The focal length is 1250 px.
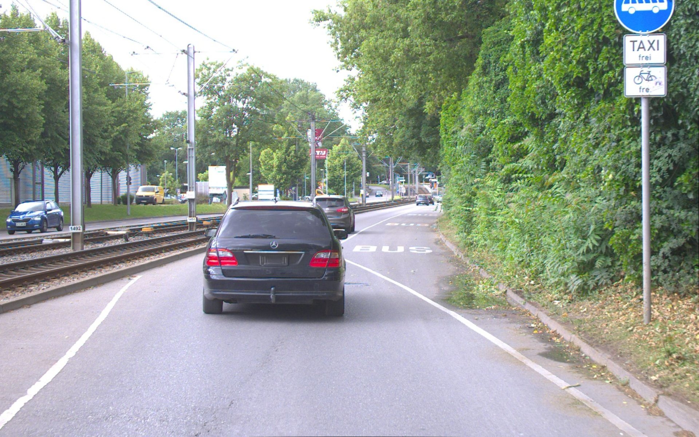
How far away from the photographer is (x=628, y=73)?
524 inches

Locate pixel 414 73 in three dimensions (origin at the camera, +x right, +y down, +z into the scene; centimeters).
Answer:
(180, -377, 3365)

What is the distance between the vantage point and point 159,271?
77.4ft

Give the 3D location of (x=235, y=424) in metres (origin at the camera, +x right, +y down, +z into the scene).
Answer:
(-0.76, 1.42, 8.48)

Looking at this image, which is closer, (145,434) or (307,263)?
(145,434)

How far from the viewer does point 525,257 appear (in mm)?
20249

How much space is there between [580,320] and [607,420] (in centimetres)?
549

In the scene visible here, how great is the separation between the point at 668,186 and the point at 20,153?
193 feet

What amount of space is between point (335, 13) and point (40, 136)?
39.6m

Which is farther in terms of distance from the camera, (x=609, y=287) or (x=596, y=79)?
(x=609, y=287)

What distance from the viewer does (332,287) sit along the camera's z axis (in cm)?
1446

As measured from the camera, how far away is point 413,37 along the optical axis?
3398 centimetres

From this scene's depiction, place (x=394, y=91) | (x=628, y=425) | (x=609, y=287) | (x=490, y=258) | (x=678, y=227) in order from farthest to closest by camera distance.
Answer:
(x=394, y=91) → (x=490, y=258) → (x=609, y=287) → (x=678, y=227) → (x=628, y=425)

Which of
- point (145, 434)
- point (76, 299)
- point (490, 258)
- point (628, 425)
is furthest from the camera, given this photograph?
point (490, 258)

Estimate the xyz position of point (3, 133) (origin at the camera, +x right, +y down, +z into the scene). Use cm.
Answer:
(-1893, -442, 6866)

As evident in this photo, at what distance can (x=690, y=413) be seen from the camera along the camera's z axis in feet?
27.7

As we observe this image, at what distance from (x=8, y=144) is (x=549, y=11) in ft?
187

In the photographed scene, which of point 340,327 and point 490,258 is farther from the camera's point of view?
point 490,258

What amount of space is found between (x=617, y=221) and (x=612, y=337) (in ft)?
6.46

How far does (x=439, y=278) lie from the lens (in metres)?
23.1

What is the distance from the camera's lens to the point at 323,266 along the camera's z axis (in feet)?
47.5

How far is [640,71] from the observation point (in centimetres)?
1263

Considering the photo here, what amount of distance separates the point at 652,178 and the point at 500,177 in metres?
13.7
